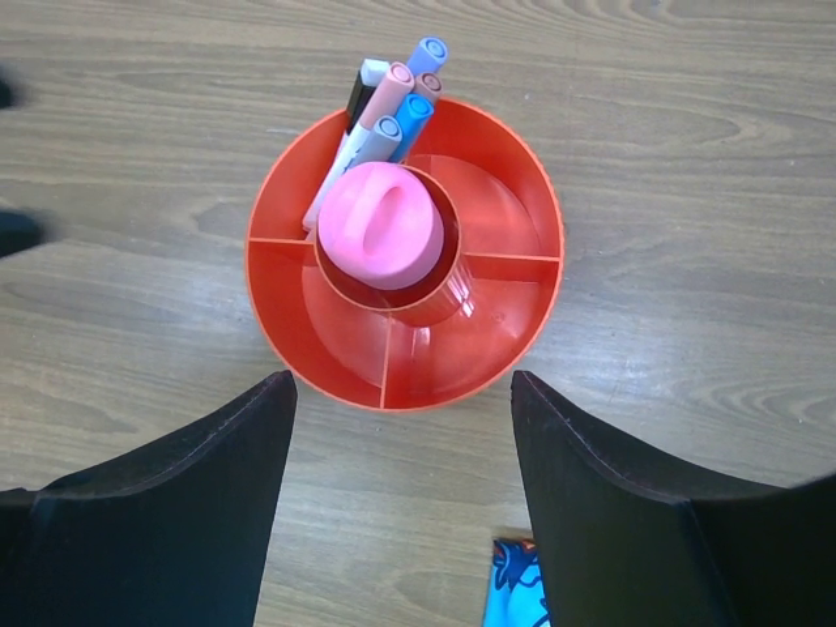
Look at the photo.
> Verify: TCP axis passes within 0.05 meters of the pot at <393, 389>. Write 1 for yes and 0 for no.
0
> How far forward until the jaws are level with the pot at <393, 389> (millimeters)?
About 50 millimeters along the axis.
